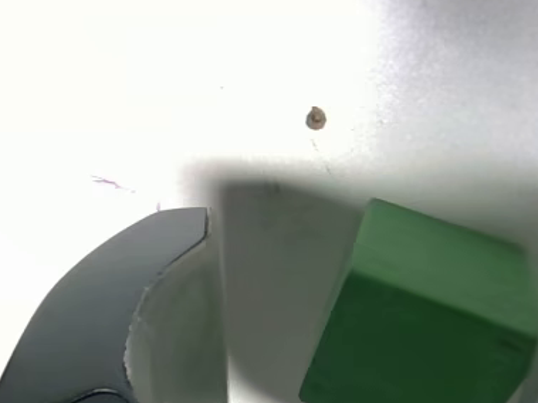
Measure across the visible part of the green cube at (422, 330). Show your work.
Physical size ~ 4.0 cm
Edges: (337, 300), (529, 369)
Size in the image = sqrt((529 - 337)**2 + (369 - 300)**2) = 204 px
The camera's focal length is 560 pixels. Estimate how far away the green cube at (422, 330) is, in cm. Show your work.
Depth = focal length * physical size / size in the image = 560 * 4.0 / 204 = 11.0 cm
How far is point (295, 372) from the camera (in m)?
0.182
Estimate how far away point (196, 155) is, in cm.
15.7
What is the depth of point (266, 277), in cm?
16.8
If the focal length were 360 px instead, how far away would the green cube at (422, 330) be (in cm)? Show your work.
Depth = focal length * physical size / size in the image = 360 * 4.0 / 204 = 7.1 cm
